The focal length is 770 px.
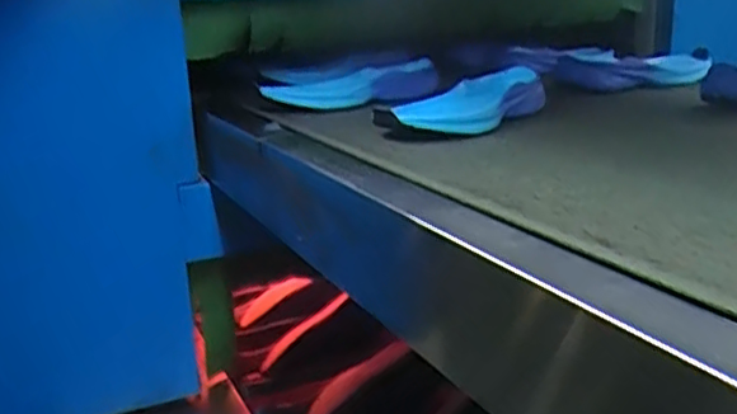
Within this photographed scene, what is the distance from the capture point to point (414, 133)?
2.450 ft

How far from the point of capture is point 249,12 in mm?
1022

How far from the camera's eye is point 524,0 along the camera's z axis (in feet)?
4.158

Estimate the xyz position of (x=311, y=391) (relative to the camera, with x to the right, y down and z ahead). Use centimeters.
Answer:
(-8.1, 26.5, 110.3)

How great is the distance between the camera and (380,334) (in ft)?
3.723

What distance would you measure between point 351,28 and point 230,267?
1.252 feet

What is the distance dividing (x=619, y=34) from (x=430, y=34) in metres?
0.339

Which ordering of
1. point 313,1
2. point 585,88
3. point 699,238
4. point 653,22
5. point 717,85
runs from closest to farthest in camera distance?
point 699,238, point 717,85, point 585,88, point 313,1, point 653,22

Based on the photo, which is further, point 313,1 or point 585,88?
point 313,1

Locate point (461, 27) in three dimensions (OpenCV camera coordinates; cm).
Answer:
(15.0, -28.9, 124.0)

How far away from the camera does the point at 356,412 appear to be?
3.473 feet

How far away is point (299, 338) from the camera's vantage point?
3.932 feet

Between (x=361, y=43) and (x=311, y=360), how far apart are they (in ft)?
1.560

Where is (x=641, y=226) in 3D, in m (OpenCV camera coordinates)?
(0.165, 0.012, 0.465)

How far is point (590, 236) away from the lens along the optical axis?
0.453 metres

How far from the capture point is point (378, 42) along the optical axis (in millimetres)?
1152

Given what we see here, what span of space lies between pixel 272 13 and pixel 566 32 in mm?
511

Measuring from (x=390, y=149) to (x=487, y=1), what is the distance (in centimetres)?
62.9

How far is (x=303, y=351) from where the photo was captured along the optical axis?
46.09 inches

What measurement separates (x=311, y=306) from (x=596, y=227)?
2.902 feet

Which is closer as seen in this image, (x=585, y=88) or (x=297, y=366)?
(x=585, y=88)

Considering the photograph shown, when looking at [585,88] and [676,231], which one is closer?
[676,231]

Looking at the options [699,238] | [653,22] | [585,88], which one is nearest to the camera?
[699,238]
